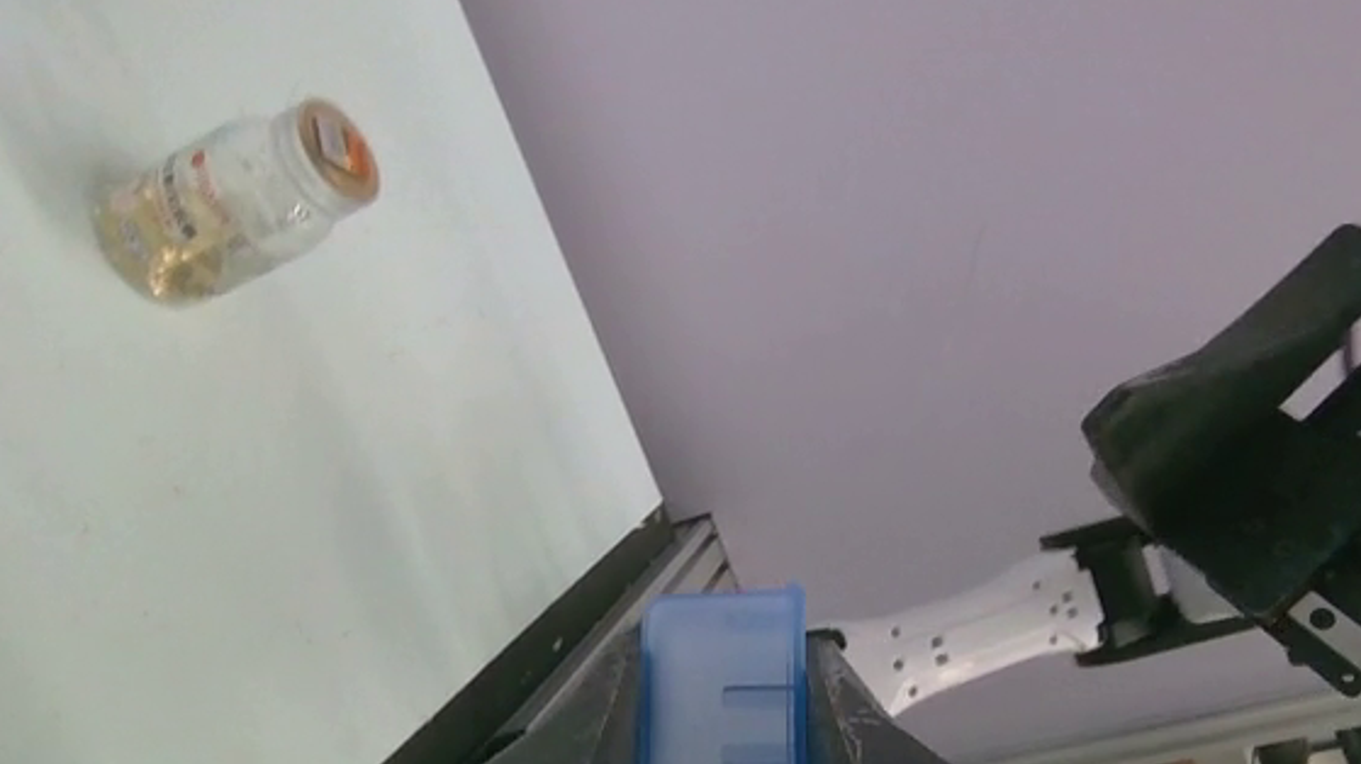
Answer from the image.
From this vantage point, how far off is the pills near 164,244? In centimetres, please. approx. 34.2 cm
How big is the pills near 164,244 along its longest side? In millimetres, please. approx. 105 mm
